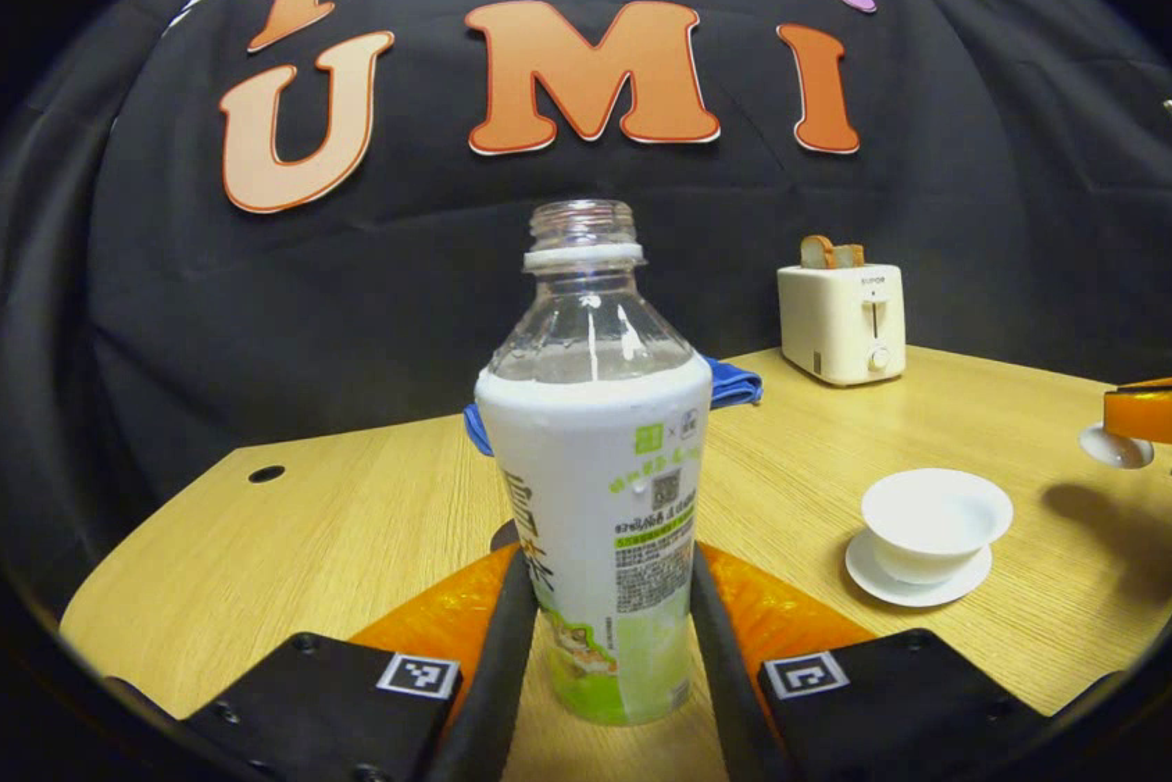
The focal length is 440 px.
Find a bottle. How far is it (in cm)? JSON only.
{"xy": [592, 392], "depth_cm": 8.9}
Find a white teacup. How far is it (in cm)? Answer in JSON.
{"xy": [938, 513], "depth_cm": 18.9}
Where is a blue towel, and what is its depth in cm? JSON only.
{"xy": [735, 381], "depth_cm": 57.2}
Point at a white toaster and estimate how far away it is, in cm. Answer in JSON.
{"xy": [839, 302], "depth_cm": 52.2}
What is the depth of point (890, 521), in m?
0.197
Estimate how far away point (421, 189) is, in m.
0.563
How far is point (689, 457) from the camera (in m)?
0.101
